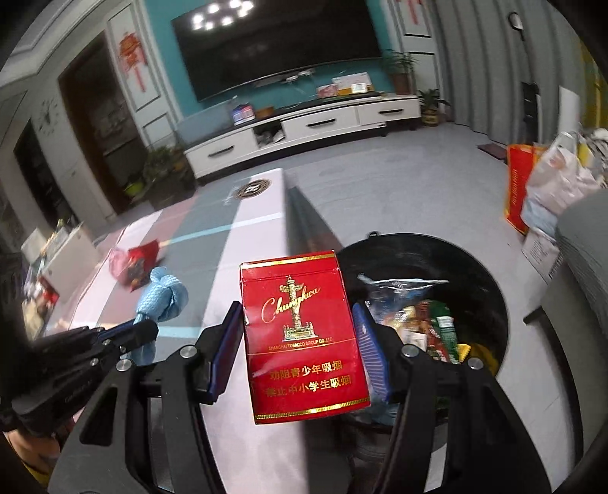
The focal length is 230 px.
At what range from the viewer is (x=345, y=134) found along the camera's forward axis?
5.797 feet

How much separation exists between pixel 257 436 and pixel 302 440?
0.127 ft

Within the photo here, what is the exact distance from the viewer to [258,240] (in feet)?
1.155

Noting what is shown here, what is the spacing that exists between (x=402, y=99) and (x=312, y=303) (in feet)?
6.854

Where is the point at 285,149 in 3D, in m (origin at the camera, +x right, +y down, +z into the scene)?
(-0.126, -0.807, 1.810)

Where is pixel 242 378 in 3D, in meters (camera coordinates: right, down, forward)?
(-0.056, 0.125, 0.194)

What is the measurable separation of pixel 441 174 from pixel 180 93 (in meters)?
2.177

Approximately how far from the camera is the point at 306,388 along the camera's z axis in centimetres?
9.5

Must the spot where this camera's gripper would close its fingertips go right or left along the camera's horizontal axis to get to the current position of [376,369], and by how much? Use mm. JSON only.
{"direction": "right", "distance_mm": 28}

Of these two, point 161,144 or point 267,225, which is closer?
point 267,225

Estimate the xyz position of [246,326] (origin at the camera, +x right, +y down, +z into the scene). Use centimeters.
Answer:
(-2.7, 4.0, 11.1)

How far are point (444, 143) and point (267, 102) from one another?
1515 millimetres

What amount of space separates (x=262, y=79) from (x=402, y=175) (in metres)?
1.426

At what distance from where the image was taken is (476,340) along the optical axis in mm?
200

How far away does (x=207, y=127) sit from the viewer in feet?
5.414

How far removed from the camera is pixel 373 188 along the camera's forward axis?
1.182m

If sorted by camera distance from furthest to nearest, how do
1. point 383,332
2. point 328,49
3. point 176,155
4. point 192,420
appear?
point 176,155 > point 328,49 > point 383,332 > point 192,420

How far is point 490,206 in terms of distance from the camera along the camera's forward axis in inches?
33.11

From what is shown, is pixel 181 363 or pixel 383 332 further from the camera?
pixel 383 332

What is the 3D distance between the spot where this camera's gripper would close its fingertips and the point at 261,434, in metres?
0.128

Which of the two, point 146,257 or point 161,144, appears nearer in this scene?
point 146,257

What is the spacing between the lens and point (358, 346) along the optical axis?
0.104 meters

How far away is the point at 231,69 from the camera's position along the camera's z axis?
148.4cm

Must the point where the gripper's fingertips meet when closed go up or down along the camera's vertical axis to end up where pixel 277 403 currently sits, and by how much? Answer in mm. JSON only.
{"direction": "down", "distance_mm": 35}

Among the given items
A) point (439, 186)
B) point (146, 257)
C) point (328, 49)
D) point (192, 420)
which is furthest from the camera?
point (328, 49)

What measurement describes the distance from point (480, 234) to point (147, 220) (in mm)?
1184

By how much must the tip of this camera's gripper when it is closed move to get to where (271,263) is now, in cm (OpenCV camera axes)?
(-1.8, -2.8, 0.1)
